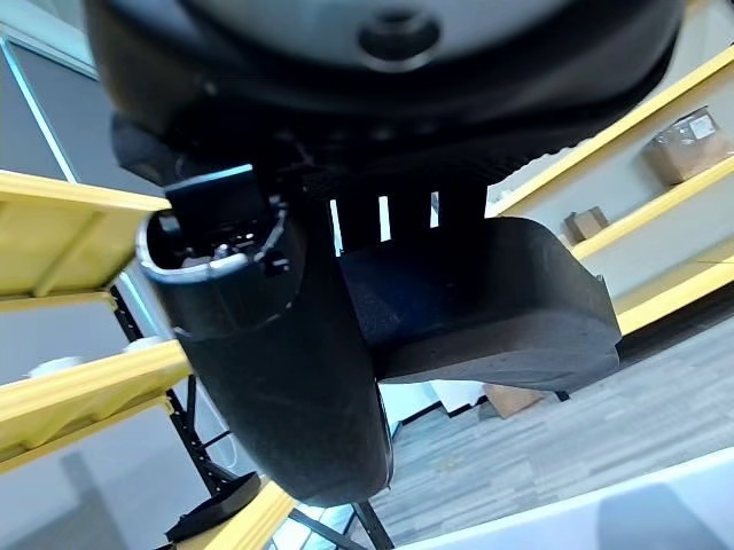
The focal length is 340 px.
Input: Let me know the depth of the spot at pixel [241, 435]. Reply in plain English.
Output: Approximately 3.2 in.
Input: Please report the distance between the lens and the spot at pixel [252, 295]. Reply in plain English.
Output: Close to 2.5 in.
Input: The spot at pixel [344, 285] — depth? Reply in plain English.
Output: It's roughly 3.0 in from the lens.
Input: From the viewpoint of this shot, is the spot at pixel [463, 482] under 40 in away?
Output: No.
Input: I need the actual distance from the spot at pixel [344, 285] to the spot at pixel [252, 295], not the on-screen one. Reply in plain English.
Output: roughly 0.9 in
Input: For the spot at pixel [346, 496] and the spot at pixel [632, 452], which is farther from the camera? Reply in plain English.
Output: The spot at pixel [632, 452] is the farther one.
